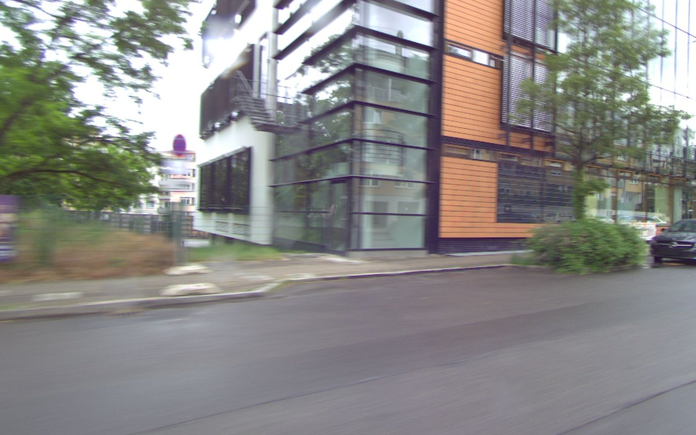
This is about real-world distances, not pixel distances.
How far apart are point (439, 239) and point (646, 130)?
6.68 metres

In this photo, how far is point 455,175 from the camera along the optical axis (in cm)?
1483

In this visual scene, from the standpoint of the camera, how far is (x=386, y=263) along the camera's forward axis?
11.8 metres

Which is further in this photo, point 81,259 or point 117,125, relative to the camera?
point 117,125

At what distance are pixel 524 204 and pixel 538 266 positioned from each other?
515 cm

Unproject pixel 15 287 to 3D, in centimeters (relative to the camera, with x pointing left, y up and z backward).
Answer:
(603, -121, -784)

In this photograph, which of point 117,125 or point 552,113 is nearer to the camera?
point 552,113

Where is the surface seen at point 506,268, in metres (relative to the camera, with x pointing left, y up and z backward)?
(-4.43, -1.36, -12.10)

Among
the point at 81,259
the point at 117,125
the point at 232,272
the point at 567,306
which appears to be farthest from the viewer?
the point at 117,125

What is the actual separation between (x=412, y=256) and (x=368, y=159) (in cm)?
351

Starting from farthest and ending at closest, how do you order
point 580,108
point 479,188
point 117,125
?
point 117,125, point 479,188, point 580,108

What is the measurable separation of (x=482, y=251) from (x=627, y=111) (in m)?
6.01

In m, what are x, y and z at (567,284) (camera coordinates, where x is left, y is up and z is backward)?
(-4.83, -1.40, -9.51)

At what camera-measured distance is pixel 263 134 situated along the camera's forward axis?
1869 centimetres

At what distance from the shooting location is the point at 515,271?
11.3 meters

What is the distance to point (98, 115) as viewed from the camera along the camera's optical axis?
16.3 meters

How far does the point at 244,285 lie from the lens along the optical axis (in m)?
8.49

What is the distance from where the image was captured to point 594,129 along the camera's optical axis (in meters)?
12.0

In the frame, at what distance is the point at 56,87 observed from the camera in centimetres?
1589

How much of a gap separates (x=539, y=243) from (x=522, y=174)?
5.19m

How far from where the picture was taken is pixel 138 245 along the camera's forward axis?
10495mm

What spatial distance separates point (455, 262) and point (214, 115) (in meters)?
17.5

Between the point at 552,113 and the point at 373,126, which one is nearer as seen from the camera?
the point at 552,113
